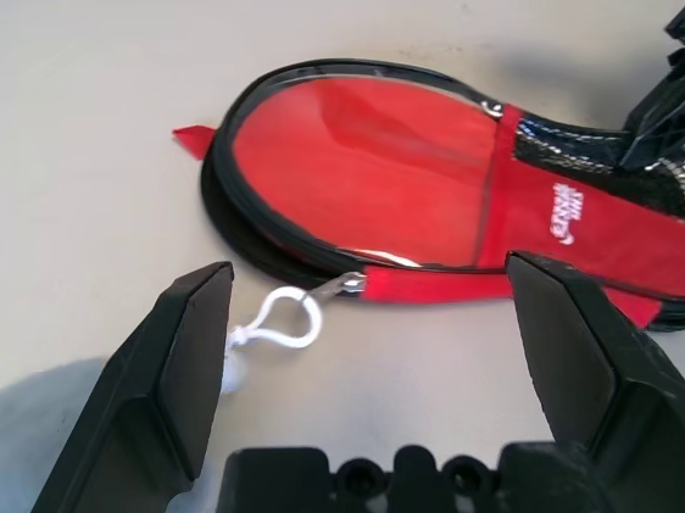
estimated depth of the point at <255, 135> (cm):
26.8
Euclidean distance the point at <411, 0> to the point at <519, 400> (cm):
33.6
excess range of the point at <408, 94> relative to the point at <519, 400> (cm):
7.5
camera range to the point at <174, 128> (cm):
28.6
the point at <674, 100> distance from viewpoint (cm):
26.4
